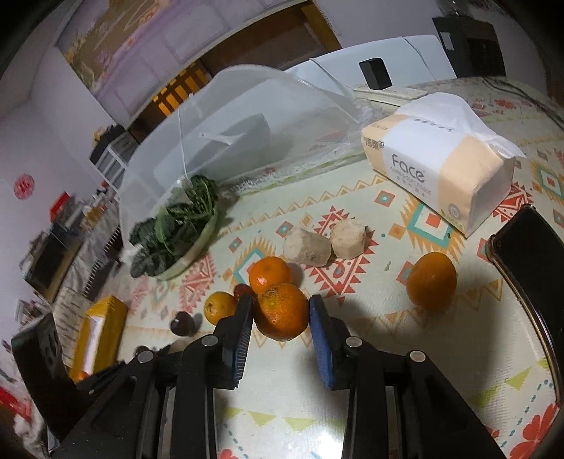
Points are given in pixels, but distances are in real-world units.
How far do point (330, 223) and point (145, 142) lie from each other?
1.627 ft

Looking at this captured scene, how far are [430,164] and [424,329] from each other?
0.115 m

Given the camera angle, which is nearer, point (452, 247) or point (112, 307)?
point (452, 247)

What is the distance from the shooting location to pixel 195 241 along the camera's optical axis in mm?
286

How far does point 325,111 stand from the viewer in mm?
234

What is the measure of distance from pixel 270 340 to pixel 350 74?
77.8 cm

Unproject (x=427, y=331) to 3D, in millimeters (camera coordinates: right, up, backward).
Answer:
(97, -57, -108)

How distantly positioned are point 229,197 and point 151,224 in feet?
0.471

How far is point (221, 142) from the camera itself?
1.116ft

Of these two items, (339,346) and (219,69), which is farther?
(219,69)

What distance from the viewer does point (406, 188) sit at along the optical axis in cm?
17.3

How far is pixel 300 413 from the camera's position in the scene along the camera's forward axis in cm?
11.5

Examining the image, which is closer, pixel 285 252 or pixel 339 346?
pixel 339 346

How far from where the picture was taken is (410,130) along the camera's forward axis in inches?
5.62

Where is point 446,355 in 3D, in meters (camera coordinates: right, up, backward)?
(0.105, -0.070, -0.091)

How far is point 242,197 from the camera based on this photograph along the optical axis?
13.74 inches

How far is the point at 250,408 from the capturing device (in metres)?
0.132
